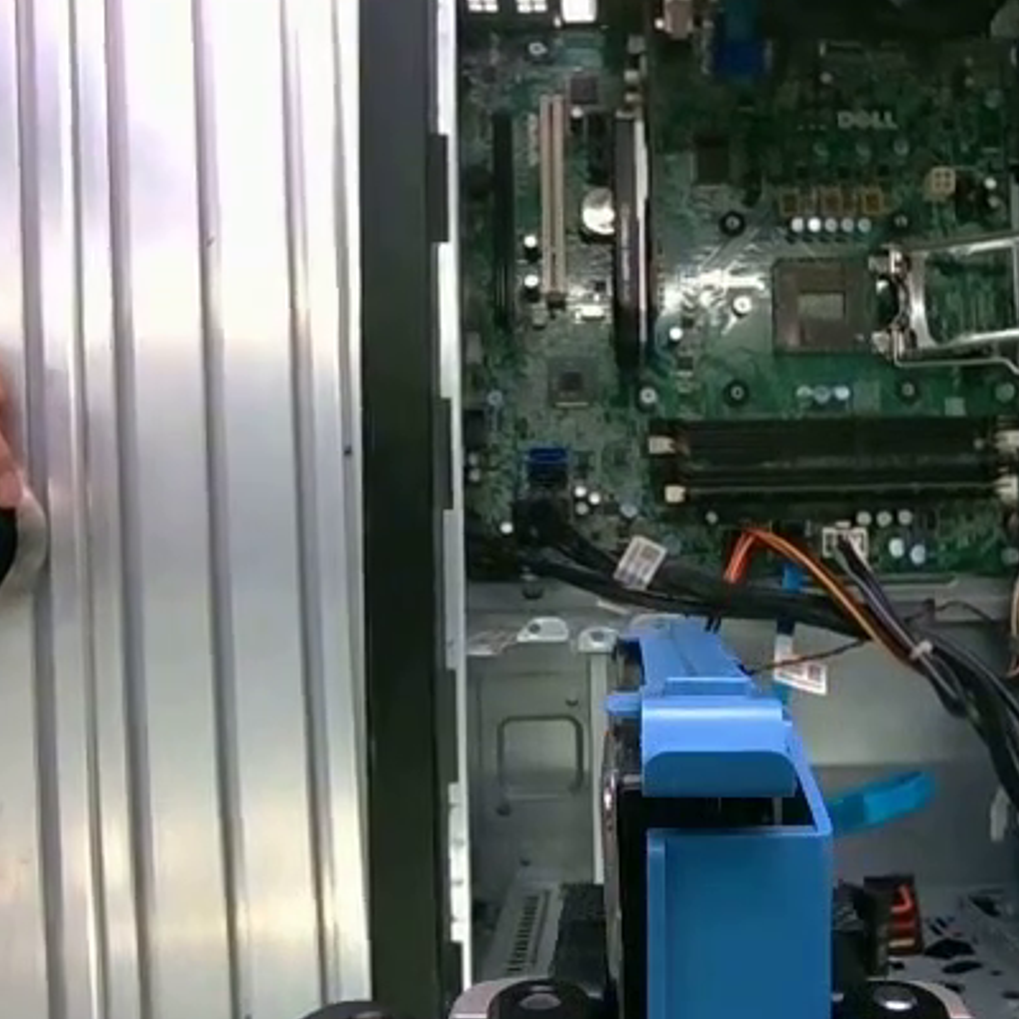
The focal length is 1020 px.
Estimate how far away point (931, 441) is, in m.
0.434
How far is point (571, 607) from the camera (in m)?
0.442
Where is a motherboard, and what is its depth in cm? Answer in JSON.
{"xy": [750, 284], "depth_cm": 44.2}
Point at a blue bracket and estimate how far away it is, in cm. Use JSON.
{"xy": [737, 895], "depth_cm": 11.3}
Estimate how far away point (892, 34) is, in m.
0.397
